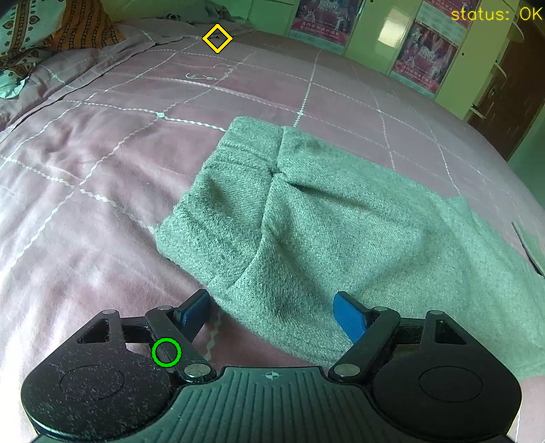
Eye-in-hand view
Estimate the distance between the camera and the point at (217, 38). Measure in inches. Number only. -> 25.6
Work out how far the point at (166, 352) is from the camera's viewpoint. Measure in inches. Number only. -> 2.7
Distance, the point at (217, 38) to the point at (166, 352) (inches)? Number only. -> 35.8
